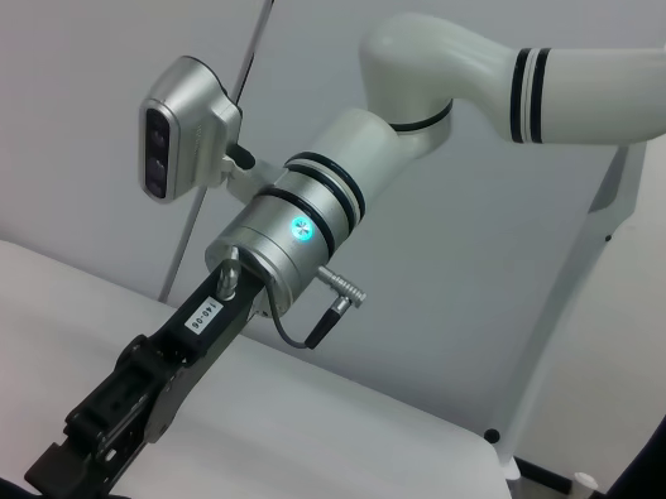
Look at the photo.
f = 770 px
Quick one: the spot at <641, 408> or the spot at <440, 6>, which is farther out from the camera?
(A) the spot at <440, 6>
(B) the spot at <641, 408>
B
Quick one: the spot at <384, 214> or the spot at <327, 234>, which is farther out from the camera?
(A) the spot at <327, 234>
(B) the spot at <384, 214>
B
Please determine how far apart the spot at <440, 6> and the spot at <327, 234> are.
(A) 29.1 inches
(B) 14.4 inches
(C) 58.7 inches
B
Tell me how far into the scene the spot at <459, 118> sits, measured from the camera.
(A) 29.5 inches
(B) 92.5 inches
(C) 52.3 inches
A
